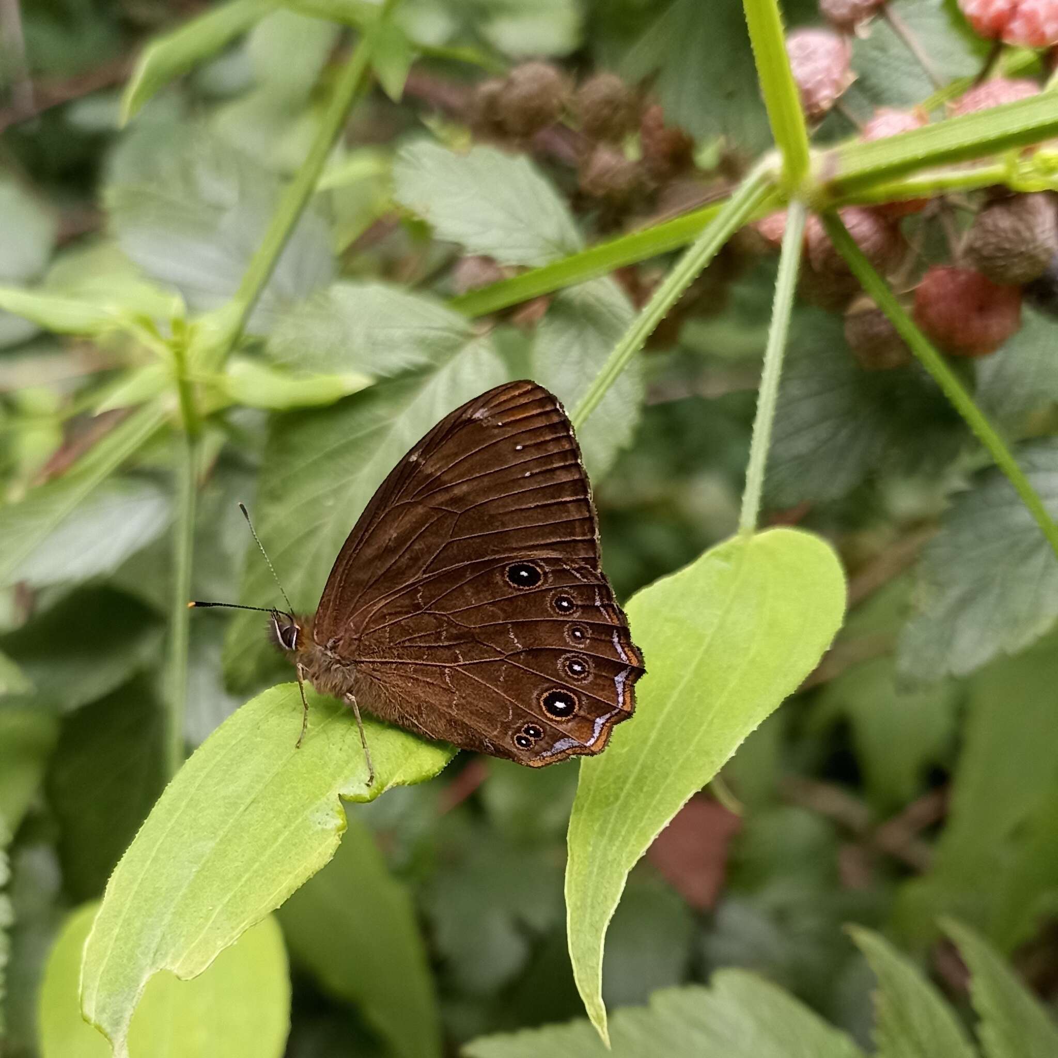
The physical width of the brown butterfly comes out to 3.4 centimeters.
Along its longest axis, the green stem at x=774, y=365 measures 3.0 centimeters.
